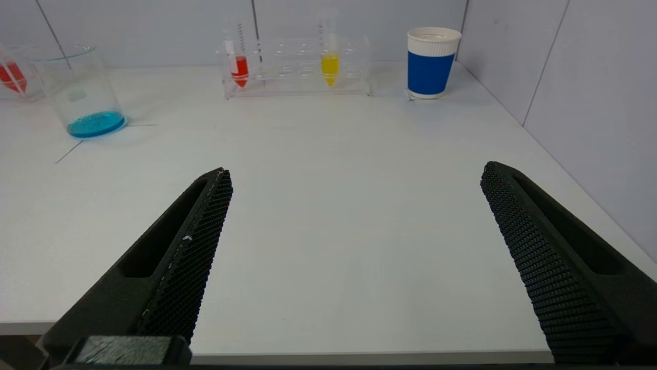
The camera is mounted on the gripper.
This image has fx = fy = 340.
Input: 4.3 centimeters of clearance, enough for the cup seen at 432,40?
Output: no
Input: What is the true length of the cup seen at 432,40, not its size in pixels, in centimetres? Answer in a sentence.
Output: It comes to about 10.9 centimeters.
